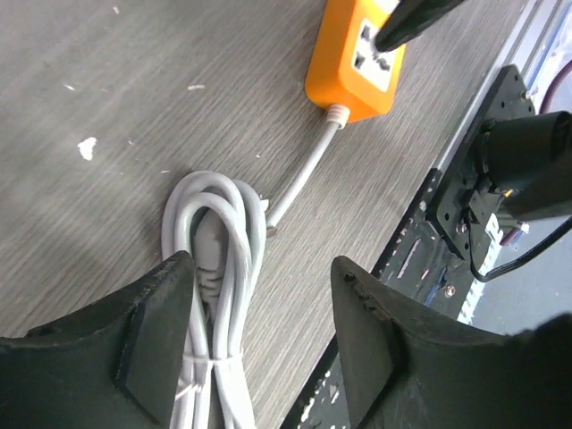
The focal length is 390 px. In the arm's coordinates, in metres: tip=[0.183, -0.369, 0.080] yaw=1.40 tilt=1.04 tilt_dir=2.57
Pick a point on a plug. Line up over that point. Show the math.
Plug: pixel (352, 75)
Where the gripper would land: (224, 258)
Error right in the image ≈ 0.083 m
Error up in the image ≈ 0.105 m
Image right, in the arm's axes = (cos(yaw), sin(yaw)) = (cos(1.40), sin(1.40)) = (0.170, 0.985)
Image up, in the arm's axes = (-sin(yaw), cos(yaw)) = (-0.985, 0.170)
Move = error right * image right + error up * image up = 0.083 * (0.170, 0.985) + 0.105 * (-0.985, 0.170) = (-0.089, 0.100) m
Target = tip + move = (0.183, -0.369) + (-0.089, 0.100) = (0.094, -0.269) m
Distance to move = sqrt((-0.089)^2 + 0.100^2) = 0.134 m
Lined up before the move (within 0.02 m)? 0.134 >= 0.02, so no
